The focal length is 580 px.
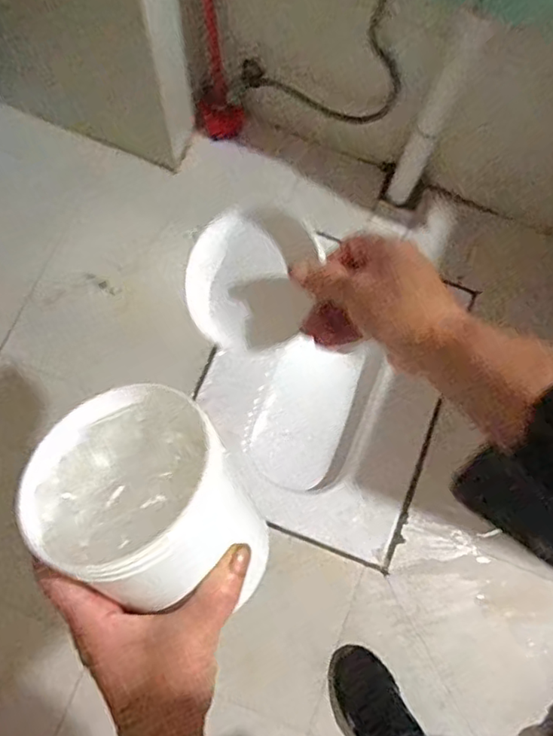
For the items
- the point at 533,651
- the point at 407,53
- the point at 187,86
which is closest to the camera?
the point at 407,53

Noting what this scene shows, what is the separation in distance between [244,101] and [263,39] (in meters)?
0.126

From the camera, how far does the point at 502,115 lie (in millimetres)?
853

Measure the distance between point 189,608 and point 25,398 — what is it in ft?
2.872

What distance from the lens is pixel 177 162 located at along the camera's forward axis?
44.26 inches

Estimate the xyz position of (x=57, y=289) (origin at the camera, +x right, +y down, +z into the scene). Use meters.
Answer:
(-0.417, -0.150, 1.104)

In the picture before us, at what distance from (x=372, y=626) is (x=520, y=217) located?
758 millimetres

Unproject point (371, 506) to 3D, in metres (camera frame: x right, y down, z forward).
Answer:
(0.169, 0.248, 1.036)

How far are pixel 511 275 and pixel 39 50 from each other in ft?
3.231

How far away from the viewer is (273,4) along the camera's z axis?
89.8cm

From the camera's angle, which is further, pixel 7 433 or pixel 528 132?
pixel 7 433

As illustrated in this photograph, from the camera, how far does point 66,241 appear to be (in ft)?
3.649

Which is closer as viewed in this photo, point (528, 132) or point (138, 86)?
point (528, 132)

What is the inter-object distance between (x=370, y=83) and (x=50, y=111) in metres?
0.614

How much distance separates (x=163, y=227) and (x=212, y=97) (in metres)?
0.254

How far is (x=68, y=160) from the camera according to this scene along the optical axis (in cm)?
111.7

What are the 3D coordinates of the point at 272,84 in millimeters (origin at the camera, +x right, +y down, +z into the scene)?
(-7, -499, 1021)

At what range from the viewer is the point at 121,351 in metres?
1.101

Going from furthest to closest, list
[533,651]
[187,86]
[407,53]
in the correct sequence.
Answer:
[187,86] > [533,651] > [407,53]

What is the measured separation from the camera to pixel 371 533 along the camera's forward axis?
3.354ft

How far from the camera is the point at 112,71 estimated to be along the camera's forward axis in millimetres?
1067

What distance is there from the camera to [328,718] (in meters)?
0.957

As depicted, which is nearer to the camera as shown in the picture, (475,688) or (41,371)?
(475,688)
